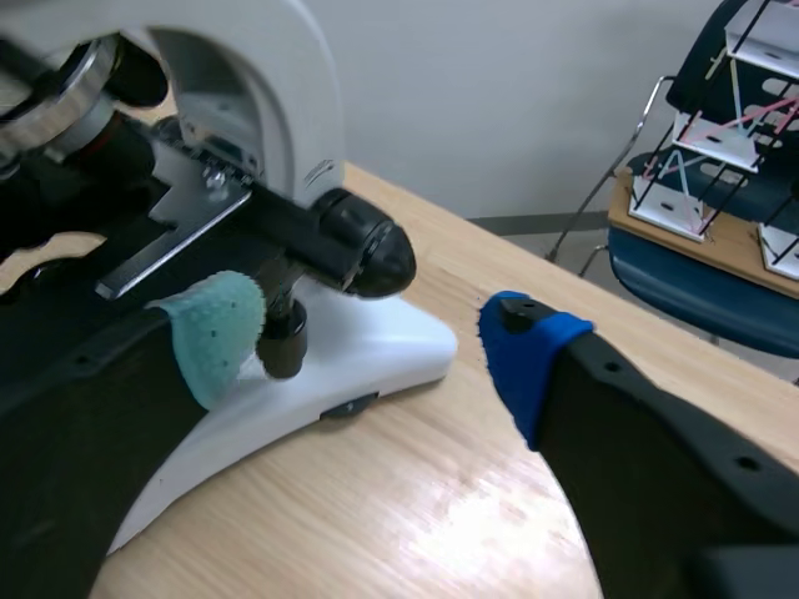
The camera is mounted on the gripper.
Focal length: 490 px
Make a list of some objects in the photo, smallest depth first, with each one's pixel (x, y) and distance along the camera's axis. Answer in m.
- dark blue chair: [723, 305], 0.962 m
- wooden board: [732, 245], 1.050 m

